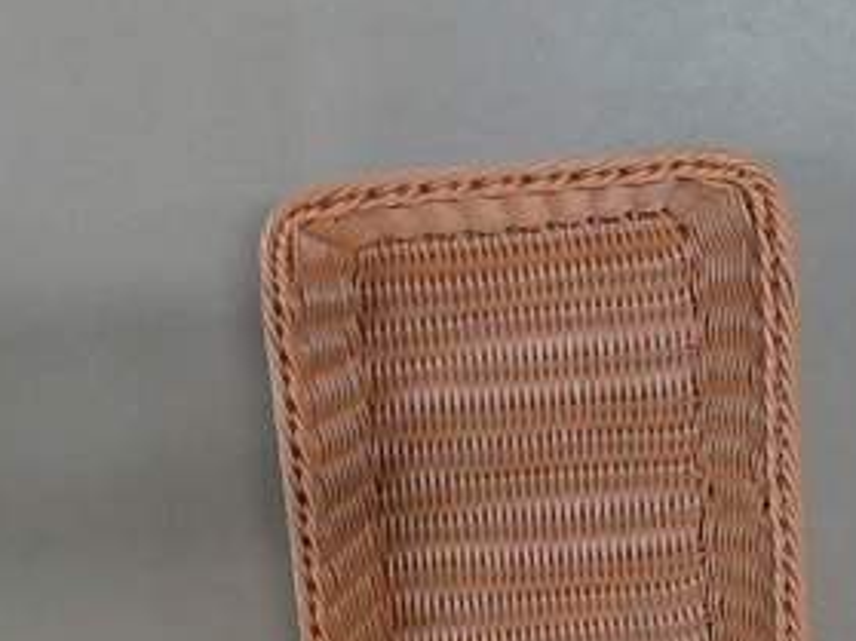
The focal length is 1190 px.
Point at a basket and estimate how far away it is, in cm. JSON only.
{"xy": [529, 360], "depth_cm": 60.8}
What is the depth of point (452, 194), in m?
0.56
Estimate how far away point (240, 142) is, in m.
0.60
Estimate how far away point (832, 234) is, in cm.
59.3
